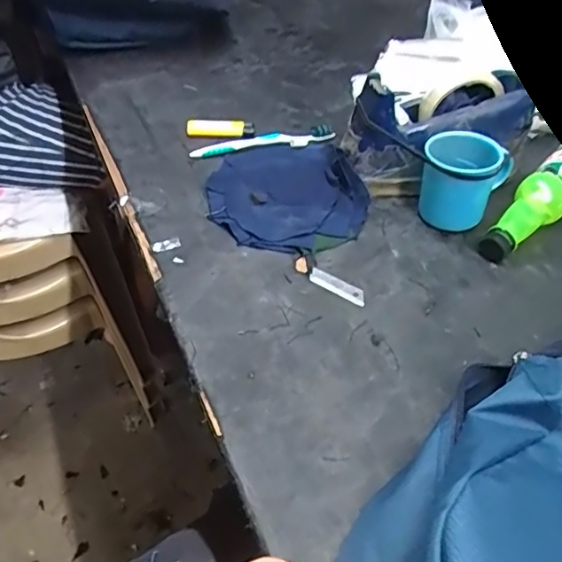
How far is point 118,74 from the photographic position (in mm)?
756

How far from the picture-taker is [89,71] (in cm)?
75.9

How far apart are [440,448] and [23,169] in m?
0.720

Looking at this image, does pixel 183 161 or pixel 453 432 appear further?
pixel 183 161

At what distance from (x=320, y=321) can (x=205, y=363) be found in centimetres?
11.1

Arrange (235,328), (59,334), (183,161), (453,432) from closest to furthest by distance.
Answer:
(453,432) < (235,328) < (183,161) < (59,334)

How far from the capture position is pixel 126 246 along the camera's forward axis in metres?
0.927

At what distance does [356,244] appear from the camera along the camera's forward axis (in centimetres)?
57.7

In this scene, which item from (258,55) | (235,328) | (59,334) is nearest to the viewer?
(235,328)

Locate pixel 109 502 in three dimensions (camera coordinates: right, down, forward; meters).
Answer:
(-0.363, 0.468, 1.194)

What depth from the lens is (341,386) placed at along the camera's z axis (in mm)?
461

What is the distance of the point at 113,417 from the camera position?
1.320m

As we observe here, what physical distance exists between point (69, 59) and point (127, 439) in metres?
0.837

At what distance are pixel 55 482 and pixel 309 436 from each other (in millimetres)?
972

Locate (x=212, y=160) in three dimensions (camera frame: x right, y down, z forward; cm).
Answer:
(-7.9, -13.9, 64.9)

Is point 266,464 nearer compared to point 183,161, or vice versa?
point 266,464

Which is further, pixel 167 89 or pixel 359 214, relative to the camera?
pixel 167 89

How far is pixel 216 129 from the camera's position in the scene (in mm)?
677

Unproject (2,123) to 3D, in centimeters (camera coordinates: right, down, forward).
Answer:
(-39.4, -22.3, 79.7)

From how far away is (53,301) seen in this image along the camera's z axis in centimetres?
91.6

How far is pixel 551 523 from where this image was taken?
0.327 metres

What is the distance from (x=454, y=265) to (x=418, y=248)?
3.9 cm

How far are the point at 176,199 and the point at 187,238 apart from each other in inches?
2.42
